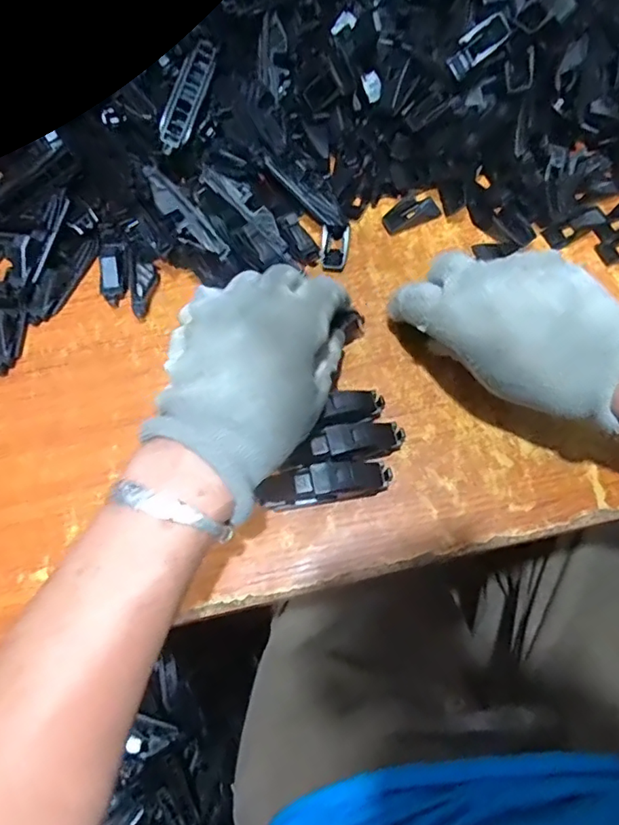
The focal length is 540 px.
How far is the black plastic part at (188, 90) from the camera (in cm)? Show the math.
Edge pixels: (208, 40), (166, 154)
Real size ≈ 8.3 cm
Size in the image = √((208 - 166)² + (154 - 40)²) = 121 px
Depth = focal length · real size / size in the image = 540 · 8.3 / 121 = 37.0 cm
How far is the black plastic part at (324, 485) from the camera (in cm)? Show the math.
Edge pixels: (256, 495), (391, 472)
Real size ≈ 8.0 cm
Size in the image = √((391 - 256)² + (495 - 472)²) = 137 px
Depth = focal length · real size / size in the image = 540 · 8.0 / 137 = 31.5 cm
